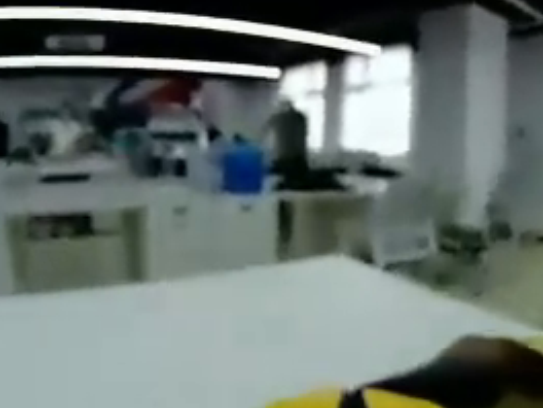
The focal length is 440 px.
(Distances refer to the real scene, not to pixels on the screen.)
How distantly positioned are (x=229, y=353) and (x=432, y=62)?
4.203 m

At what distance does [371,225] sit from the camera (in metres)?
2.623

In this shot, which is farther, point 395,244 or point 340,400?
point 395,244

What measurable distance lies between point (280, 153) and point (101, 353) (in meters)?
4.354

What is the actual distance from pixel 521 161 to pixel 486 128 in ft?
2.505

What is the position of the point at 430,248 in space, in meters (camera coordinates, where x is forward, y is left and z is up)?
(2.637, -1.006, -0.283)

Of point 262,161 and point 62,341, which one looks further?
point 262,161

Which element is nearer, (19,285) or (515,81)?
(19,285)

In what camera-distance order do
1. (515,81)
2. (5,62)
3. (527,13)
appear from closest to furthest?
(527,13) → (515,81) → (5,62)

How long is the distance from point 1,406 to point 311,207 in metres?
2.648

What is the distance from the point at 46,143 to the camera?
16.811 feet

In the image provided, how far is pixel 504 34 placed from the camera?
393.5cm

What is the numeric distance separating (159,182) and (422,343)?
9.522ft

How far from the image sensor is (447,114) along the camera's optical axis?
3989mm

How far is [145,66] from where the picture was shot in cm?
583.4

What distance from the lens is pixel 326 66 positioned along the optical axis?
5.914m

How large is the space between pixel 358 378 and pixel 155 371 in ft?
1.013

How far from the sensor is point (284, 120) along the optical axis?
4.929m

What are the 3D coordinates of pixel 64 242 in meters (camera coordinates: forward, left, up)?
(4.169, 2.164, -0.380)

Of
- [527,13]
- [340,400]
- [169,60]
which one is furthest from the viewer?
[169,60]

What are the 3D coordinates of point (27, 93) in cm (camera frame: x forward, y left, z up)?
(528.2, 345.8, 149.0)

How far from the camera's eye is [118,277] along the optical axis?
10.925ft

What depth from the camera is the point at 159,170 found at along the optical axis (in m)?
5.691
